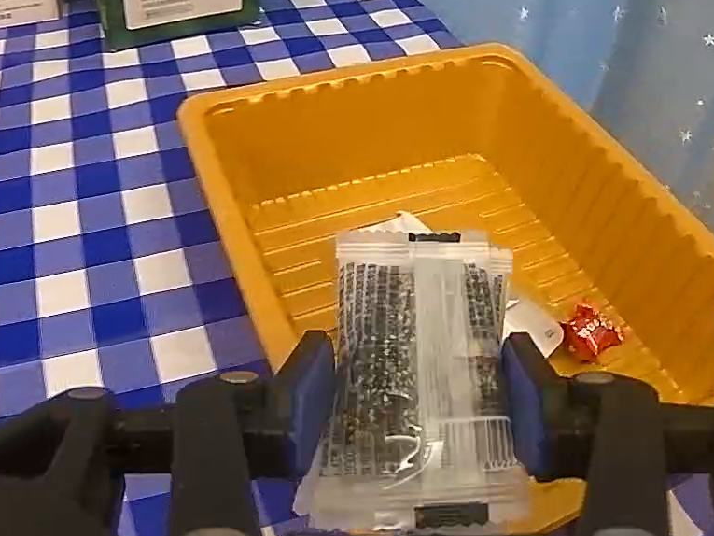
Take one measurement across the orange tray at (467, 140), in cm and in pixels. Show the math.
Actual size ~ 24.7 cm
Opposite edges: (201, 188), (713, 235)
Size in the image = sqrt((713 - 201)**2 + (235 - 188)**2) = 514 px
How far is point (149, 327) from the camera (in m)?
0.32
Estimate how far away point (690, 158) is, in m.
1.15
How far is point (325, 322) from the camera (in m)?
0.34
